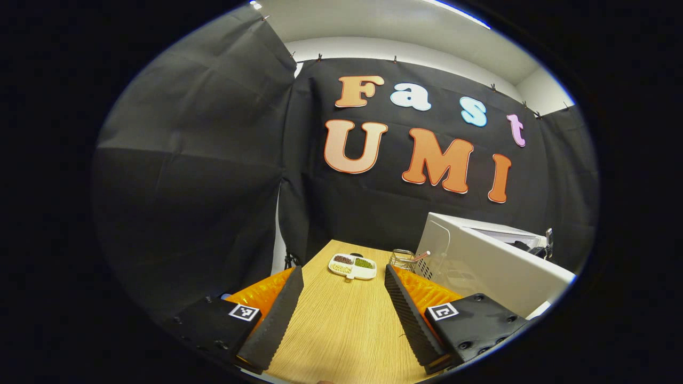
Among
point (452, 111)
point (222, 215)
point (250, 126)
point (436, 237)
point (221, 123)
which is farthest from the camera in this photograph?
point (452, 111)

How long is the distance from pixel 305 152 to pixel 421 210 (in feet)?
2.504

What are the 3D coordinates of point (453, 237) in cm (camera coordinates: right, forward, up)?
(27.3, 33.7, -11.5)

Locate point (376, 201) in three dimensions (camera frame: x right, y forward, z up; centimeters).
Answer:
(18.3, 85.1, -3.6)

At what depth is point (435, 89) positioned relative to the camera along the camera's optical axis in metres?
0.754

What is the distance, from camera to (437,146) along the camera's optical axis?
750mm

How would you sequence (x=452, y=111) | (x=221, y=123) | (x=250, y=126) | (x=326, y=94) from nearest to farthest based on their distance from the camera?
(x=221, y=123), (x=250, y=126), (x=452, y=111), (x=326, y=94)

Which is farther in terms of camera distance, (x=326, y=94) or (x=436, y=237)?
(x=326, y=94)

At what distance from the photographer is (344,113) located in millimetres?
876

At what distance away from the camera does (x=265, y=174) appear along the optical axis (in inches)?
32.51

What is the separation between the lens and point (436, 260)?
1.249 feet

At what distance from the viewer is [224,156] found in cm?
53.9

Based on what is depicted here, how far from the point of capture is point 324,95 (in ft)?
2.979

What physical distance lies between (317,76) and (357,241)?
1269 millimetres

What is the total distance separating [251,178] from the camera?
71.2cm

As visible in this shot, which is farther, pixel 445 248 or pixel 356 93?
pixel 356 93

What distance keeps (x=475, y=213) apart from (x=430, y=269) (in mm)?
596

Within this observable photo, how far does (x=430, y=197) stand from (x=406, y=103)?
620mm

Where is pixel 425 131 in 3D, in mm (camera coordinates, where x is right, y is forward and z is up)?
(442, 764, 380)

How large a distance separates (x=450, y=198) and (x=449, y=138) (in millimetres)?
368

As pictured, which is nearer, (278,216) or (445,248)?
(445,248)

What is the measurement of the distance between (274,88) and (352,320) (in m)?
1.190

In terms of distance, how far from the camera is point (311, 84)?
0.943 m
